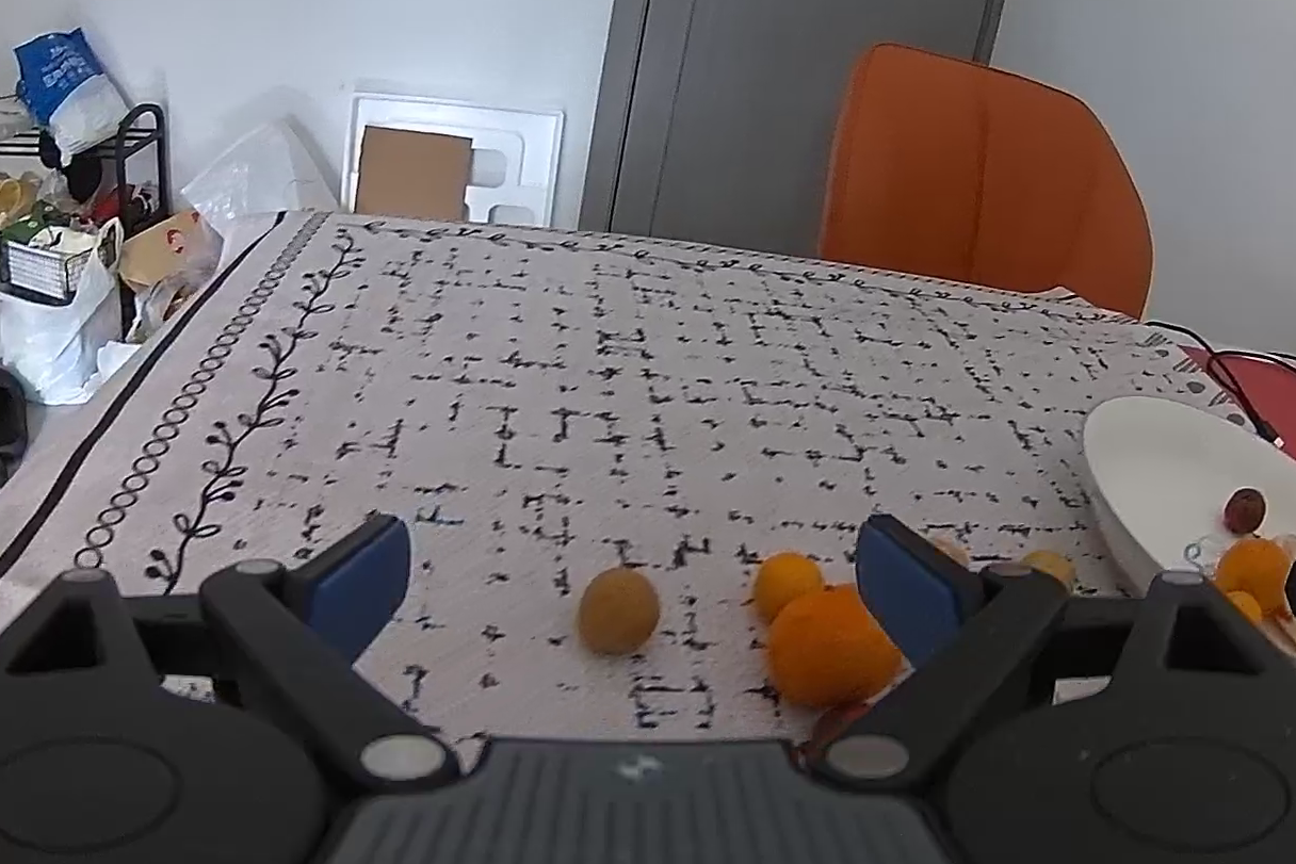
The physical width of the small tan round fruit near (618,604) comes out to 25 mm.
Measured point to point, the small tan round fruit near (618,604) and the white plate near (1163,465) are 316 mm apart.
